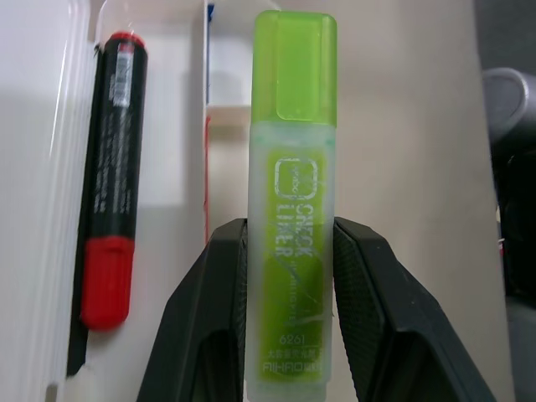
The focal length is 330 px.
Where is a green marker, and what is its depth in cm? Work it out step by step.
Location: (291, 203)
Edge pixels: (249, 206), (333, 208)
Size in the image = √((333 - 249)² + (208 - 206)²) = 84 px
True size ≈ 2.3 cm
Distance from the camera = focal length · true size / size in the image = 330 · 2.3 / 84 = 9.0 cm
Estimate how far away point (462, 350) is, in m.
0.056
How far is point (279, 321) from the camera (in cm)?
8.6
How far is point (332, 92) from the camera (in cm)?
9.3
